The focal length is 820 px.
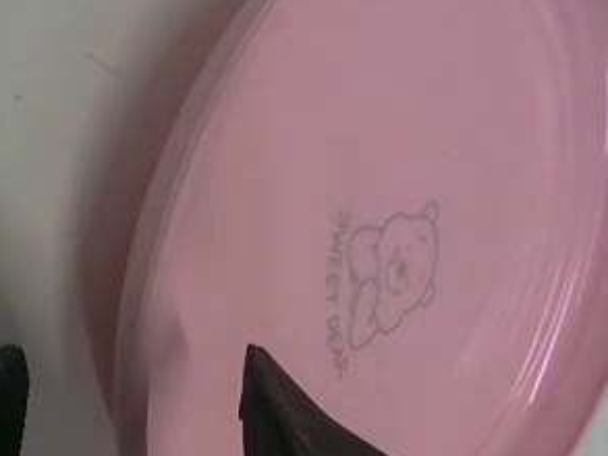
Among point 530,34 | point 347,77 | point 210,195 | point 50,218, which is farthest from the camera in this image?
point 530,34

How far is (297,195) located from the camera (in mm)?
186

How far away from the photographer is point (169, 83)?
6.03 inches

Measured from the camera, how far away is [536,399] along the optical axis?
278mm

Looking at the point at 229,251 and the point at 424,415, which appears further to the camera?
the point at 424,415

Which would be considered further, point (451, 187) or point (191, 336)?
point (451, 187)

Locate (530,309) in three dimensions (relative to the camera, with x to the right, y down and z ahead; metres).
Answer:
(0.072, 0.027, 0.279)

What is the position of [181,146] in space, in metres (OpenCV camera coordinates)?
(-0.022, -0.014, 0.143)

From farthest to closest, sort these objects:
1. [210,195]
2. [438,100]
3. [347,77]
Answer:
[438,100] > [347,77] > [210,195]

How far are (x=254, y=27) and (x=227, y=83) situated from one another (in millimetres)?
11

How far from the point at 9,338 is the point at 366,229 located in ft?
0.321

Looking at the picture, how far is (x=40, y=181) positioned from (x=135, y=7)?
0.116ft

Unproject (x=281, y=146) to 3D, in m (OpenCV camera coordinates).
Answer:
(-0.005, -0.017, 0.178)

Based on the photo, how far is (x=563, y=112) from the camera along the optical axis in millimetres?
263

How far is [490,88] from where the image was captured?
0.762 feet

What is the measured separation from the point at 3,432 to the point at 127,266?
3.9 cm

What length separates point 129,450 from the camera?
0.146 m

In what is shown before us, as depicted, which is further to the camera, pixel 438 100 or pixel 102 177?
pixel 438 100

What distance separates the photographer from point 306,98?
0.593 ft

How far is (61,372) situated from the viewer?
0.491 ft

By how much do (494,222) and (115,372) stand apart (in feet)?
0.465

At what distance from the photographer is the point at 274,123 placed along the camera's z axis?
175 millimetres

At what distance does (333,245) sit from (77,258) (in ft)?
0.235
